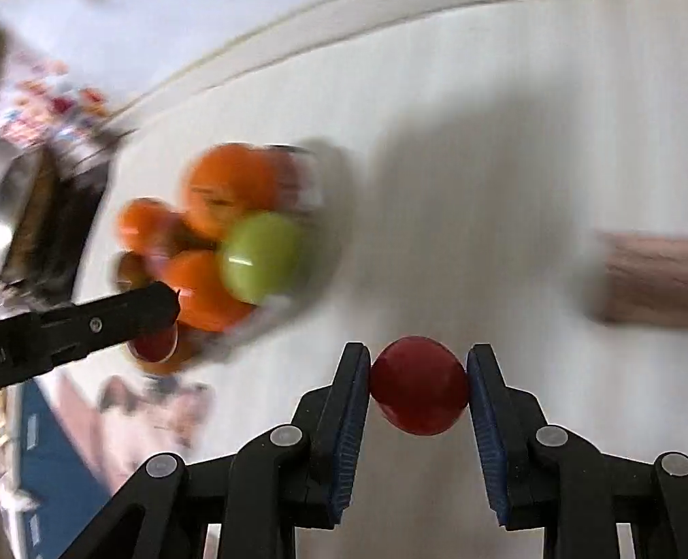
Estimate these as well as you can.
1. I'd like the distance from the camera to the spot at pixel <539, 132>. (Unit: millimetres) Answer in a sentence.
The spot at pixel <539, 132> sits about 220 mm away.
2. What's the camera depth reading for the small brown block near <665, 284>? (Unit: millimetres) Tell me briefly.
159 mm from the camera.
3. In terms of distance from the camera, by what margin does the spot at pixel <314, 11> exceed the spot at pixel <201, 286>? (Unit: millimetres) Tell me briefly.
Looks like 67 mm.
